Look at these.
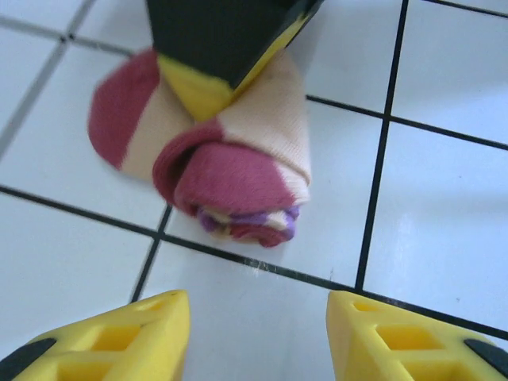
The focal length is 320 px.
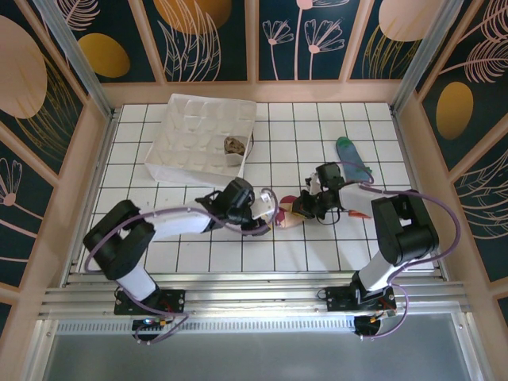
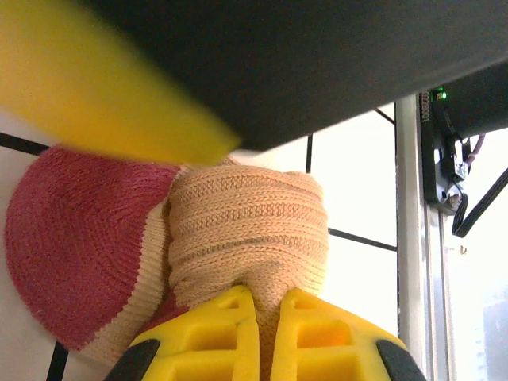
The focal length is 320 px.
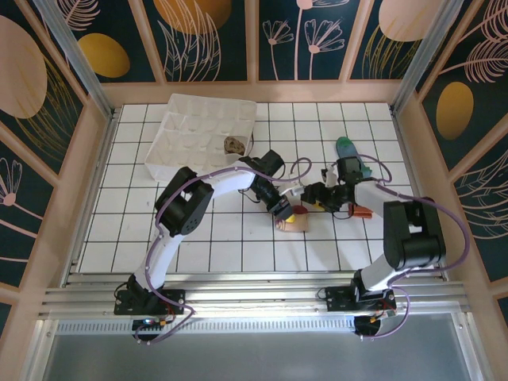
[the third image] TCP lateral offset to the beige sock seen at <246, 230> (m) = left 0.003
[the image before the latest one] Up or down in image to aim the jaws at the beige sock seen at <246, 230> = up
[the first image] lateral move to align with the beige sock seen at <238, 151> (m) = left 0.006
